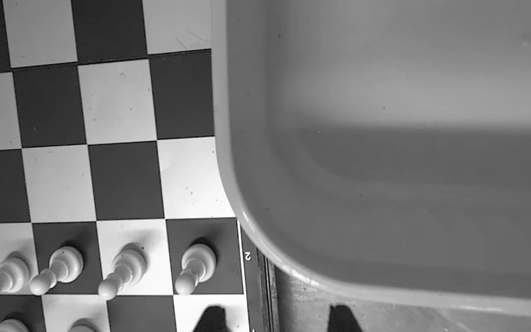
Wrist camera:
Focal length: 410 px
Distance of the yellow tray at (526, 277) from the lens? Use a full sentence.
Measured from the camera, the yellow tray at (526, 277) is 14.2 cm away.
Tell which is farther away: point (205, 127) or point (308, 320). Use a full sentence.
Comparing point (205, 127) with point (308, 320), the object at greater depth is point (308, 320).
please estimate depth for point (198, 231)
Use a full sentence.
The distance from the camera to point (198, 231) comes out to 20.0 cm.
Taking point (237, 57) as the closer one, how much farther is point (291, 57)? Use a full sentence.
The distance from the camera to point (291, 57) exceeds that to point (237, 57) by 4.7 cm.
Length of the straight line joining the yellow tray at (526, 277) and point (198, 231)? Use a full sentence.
The distance of the yellow tray at (526, 277) from point (198, 231) is about 13.3 cm.
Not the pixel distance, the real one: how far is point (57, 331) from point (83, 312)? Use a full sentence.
The distance of point (57, 331) from point (83, 312) is about 1.9 cm.
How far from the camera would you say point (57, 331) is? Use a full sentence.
Looking through the camera, point (57, 331) is about 22.8 cm away.
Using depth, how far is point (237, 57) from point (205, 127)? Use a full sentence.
The 3D distance between point (237, 57) and point (205, 127) comes to 5.3 cm.
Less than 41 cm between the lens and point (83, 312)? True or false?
True.
